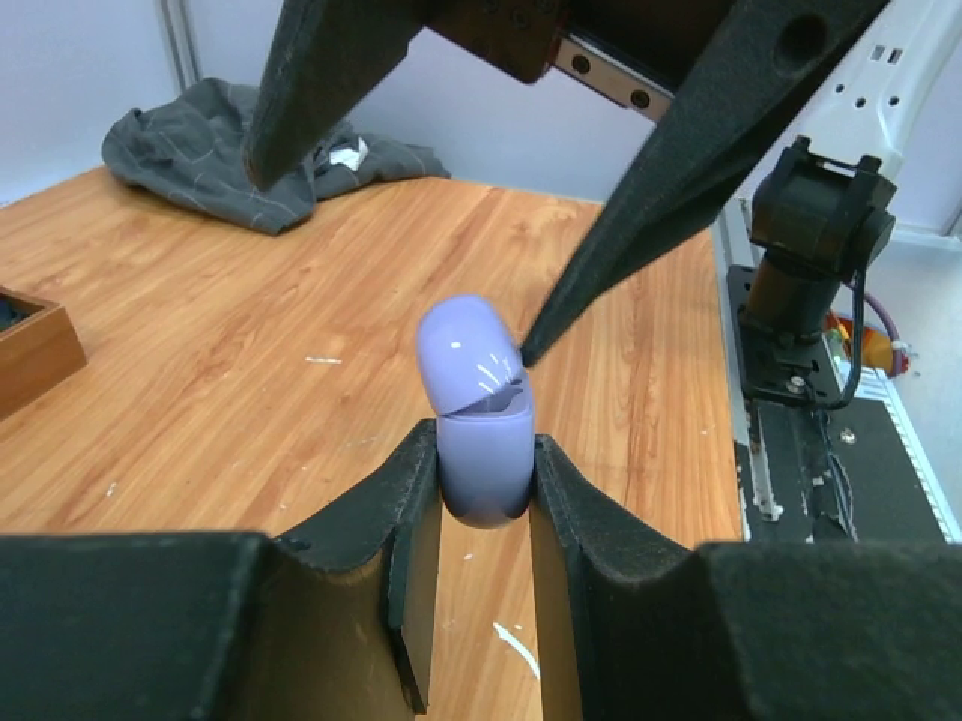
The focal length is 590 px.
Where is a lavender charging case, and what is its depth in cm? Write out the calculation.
Location: (475, 382)
Edges: (460, 296), (502, 523)
Size in pixels = √((502 − 460)² + (523 − 296)²) = 231 px
True size ≈ 4.8 cm
Distance from the camera = focal length × true size ÷ size in pixels = 590 × 4.8 ÷ 231 = 12.3 cm
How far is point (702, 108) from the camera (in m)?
0.111
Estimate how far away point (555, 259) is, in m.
0.583
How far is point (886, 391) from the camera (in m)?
0.446
